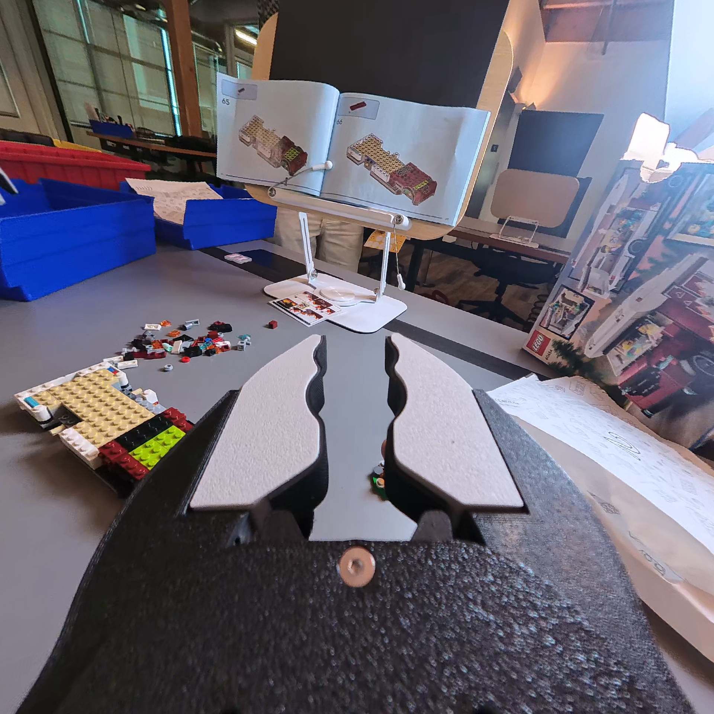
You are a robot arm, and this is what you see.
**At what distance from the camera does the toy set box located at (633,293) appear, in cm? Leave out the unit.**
34.7

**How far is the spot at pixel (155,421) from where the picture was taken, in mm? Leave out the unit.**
226

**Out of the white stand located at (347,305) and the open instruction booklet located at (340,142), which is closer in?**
open instruction booklet

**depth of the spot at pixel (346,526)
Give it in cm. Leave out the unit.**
20.8

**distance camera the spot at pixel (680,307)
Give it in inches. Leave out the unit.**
12.3

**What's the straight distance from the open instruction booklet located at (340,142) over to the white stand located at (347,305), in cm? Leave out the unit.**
22.7

